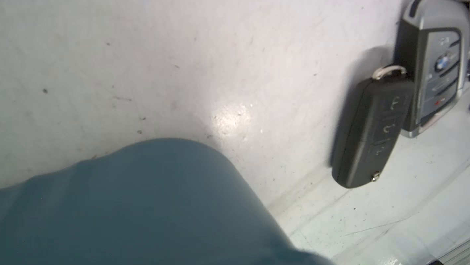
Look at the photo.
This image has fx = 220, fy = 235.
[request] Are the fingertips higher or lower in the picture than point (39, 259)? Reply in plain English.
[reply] In the picture, the fingertips appear higher than point (39, 259).
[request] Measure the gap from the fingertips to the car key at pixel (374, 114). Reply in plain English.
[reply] The car key at pixel (374, 114) is located 3.8 in from the end effector's fingertips.
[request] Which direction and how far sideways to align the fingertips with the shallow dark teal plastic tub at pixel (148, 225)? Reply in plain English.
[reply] Measured sideways from the fingers, the position of the shallow dark teal plastic tub at pixel (148, 225) is 0.5 in left.
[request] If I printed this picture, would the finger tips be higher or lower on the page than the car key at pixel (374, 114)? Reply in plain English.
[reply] In the picture, the finger tips appear lower than the car key at pixel (374, 114).
